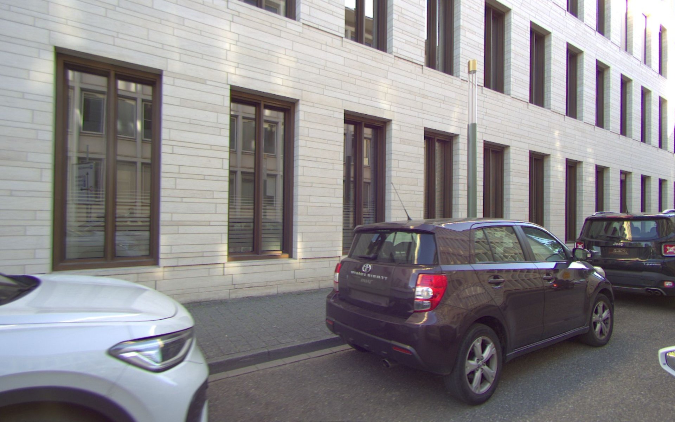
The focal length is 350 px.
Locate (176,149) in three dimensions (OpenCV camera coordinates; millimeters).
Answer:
(-2635, -982, 5579)

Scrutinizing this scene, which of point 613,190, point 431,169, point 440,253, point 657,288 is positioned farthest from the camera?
point 613,190

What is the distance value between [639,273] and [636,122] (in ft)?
48.7

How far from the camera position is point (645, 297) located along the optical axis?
237 inches

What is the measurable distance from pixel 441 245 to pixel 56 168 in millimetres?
5389

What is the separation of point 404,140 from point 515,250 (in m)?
5.15

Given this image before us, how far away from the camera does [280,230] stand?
7.08 m

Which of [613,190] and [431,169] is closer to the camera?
[431,169]

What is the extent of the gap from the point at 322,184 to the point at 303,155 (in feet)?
2.26

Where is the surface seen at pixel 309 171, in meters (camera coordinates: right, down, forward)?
(-0.60, -0.81, 6.94)

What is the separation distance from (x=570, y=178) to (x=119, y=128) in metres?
15.7

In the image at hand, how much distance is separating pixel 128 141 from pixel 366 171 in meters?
6.89

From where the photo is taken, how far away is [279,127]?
7.19 m

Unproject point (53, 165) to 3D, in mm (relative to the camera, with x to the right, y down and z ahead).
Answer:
(-4086, -654, 4932)

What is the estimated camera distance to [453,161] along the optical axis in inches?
374

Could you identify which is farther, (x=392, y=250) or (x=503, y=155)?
(x=503, y=155)

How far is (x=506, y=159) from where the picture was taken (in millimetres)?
10758

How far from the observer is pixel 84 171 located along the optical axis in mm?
13676

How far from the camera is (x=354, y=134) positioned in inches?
315

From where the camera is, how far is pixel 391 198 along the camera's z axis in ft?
26.6

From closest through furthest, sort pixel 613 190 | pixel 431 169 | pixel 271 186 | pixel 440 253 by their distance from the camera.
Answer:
pixel 440 253
pixel 271 186
pixel 431 169
pixel 613 190

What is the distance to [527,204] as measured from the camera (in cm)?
1184

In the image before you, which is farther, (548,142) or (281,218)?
(548,142)
